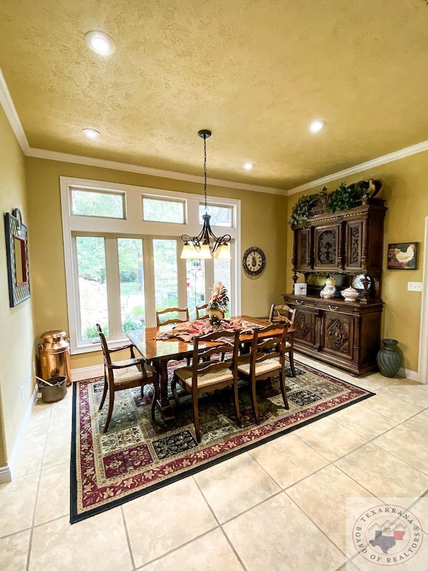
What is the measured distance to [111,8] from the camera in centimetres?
144

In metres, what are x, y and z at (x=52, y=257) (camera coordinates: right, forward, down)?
(-2.17, 3.42, -0.38)

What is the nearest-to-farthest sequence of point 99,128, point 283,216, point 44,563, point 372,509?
point 44,563, point 372,509, point 99,128, point 283,216

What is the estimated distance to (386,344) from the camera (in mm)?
3602

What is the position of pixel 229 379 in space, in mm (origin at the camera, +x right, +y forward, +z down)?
(155, 2523, 926)

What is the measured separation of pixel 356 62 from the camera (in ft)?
6.04

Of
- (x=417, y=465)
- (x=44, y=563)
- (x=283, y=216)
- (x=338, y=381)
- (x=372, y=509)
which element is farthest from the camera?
(x=283, y=216)

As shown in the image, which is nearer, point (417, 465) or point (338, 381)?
point (417, 465)

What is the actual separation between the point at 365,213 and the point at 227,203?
223 cm

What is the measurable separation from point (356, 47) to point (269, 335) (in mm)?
2470

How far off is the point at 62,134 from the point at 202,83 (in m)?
1.81

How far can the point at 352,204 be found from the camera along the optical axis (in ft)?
12.3

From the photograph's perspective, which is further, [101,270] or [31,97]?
[101,270]

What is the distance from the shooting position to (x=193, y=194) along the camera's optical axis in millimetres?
4344

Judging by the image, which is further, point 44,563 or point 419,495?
point 419,495

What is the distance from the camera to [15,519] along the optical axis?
1.63 m

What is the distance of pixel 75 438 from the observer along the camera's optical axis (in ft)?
7.89

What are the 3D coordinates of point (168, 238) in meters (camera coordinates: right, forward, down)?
(-0.75, 4.22, -0.77)

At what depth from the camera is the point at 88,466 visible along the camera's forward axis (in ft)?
6.77

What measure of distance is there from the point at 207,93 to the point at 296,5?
0.90m

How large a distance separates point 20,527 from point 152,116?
3.37 metres

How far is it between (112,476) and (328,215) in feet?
13.8

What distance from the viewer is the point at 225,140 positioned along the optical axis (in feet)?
10.0
